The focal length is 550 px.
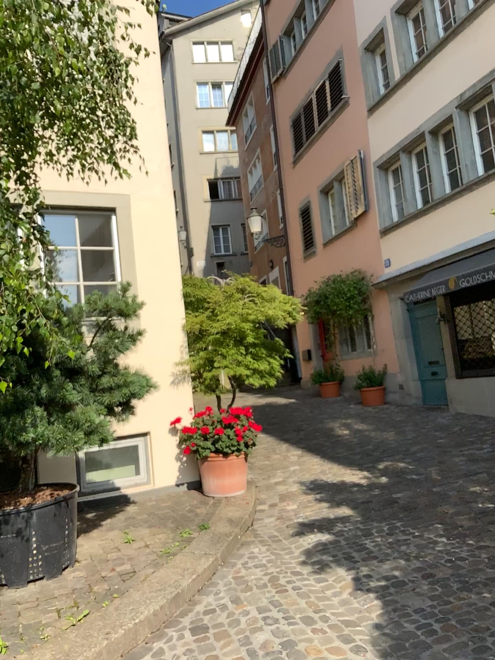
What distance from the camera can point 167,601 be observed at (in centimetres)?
323

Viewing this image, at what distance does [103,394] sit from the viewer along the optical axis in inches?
146

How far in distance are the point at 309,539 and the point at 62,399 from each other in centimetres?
207

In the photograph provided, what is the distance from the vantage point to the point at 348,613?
2.97m

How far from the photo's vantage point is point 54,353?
3.52 m

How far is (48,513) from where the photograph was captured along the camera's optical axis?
11.7 feet

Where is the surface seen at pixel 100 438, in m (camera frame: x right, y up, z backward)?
(-1.00, -0.75, -3.76)

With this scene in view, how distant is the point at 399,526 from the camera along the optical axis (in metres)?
4.19

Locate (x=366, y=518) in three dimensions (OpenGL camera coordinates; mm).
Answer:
(945, -1528, -4453)

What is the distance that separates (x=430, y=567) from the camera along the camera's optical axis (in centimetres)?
343

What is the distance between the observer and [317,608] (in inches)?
120

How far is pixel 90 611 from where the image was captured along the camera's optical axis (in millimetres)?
3029

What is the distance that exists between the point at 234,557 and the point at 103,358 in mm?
1653

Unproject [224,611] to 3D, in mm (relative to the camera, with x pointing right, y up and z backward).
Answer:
(-137, -1602, -3137)
